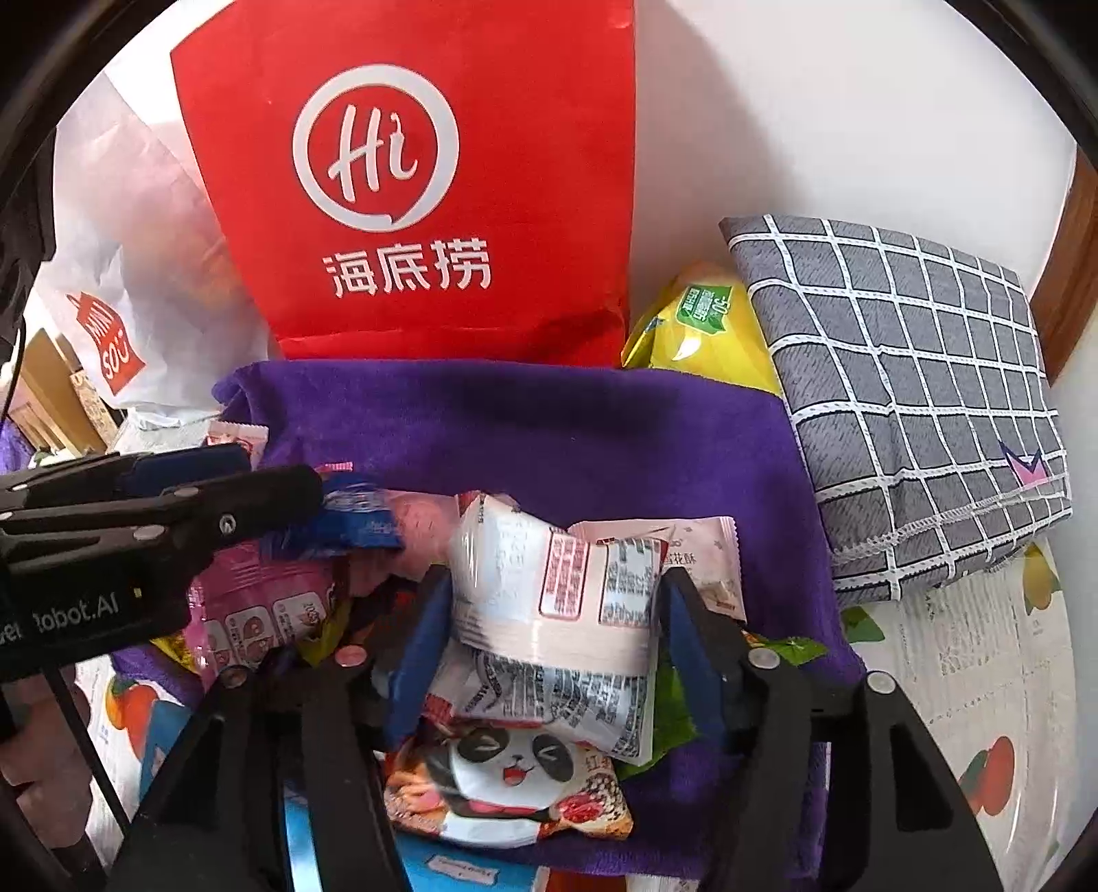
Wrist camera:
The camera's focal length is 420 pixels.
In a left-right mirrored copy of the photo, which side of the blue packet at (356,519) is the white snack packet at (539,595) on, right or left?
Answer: Left
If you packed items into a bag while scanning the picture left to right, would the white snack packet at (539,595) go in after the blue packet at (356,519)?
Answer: Yes
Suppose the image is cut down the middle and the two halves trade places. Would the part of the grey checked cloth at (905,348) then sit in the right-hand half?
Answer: No
